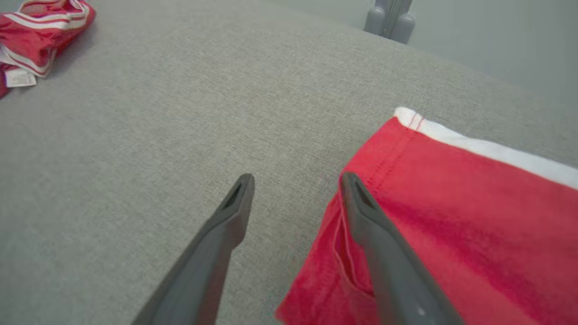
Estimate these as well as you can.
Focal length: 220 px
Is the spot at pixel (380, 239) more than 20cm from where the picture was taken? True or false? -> False
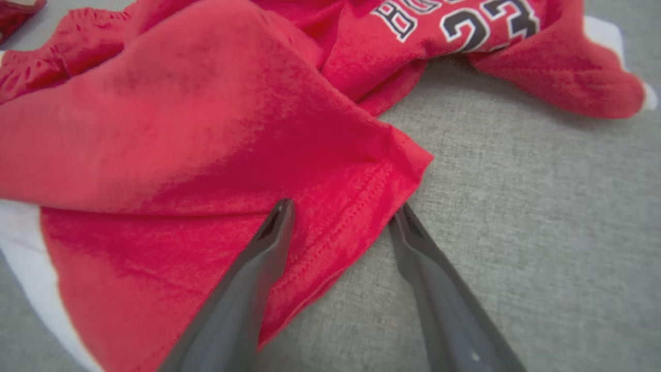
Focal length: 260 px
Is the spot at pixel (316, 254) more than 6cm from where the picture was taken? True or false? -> True
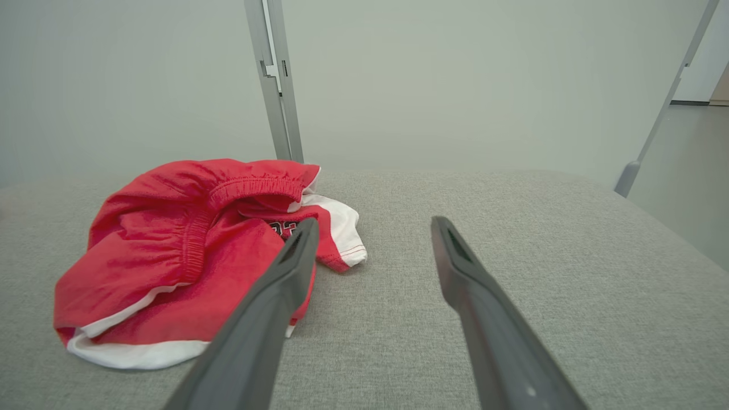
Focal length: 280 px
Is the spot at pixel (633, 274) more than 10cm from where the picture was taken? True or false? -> True
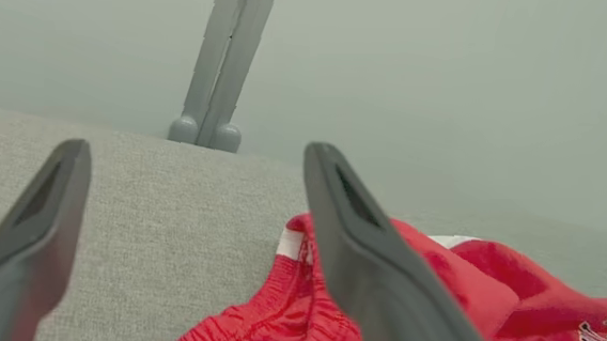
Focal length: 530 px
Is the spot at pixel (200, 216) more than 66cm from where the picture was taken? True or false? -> False
